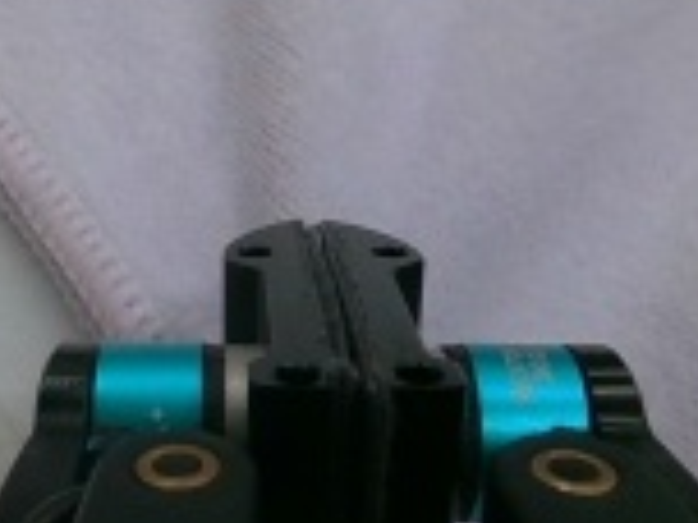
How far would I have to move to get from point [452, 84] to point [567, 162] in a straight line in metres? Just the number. 0.021
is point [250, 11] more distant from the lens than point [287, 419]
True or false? true
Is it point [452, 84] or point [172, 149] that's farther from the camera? point [452, 84]
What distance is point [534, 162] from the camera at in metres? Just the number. 0.147
